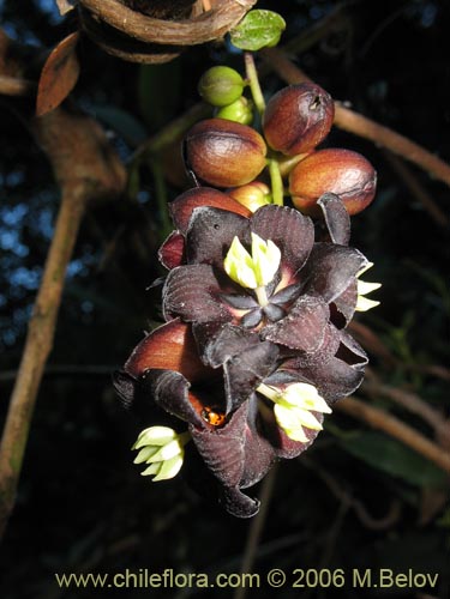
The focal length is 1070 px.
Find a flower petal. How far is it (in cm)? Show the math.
Position in the image: (237, 359)
Opposite edges: (207, 325), (257, 385)
Size in pixels = √((257 − 207)² + (385 − 325)²) = 78 px
Actual size ≈ 1.1 cm
Distance from the camera = focal length × actual size ÷ size in pixels = 1070 × 1.1 ÷ 78 = 15.1 cm
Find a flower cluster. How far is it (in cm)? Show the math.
Position in the image: (246, 343)
Opposite edges: (198, 486), (289, 209)
Size in pixels = √((289 − 198)² + (486 − 209)²) = 292 px
Actual size ≈ 4.3 cm
Distance from the camera = focal length × actual size ÷ size in pixels = 1070 × 4.3 ÷ 292 = 15.8 cm
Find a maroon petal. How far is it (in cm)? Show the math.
Position in the image: (237, 458)
Opposite edges: (233, 413), (243, 516)
Size in pixels = √((243 − 233)² + (516 − 413)²) = 103 px
Actual size ≈ 1.5 cm
Distance from the camera = focal length × actual size ÷ size in pixels = 1070 × 1.5 ÷ 103 = 15.6 cm
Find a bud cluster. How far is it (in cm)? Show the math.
Position in the image: (276, 144)
Opposite edges: (204, 120), (375, 187)
Size in pixels = √((375 − 204)² + (187 − 120)²) = 184 px
Actual size ≈ 2.9 cm
Distance from the camera = focal length × actual size ÷ size in pixels = 1070 × 2.9 ÷ 184 = 16.9 cm
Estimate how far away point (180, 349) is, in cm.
15.5
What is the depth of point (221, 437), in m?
0.151
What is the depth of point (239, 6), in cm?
16.5
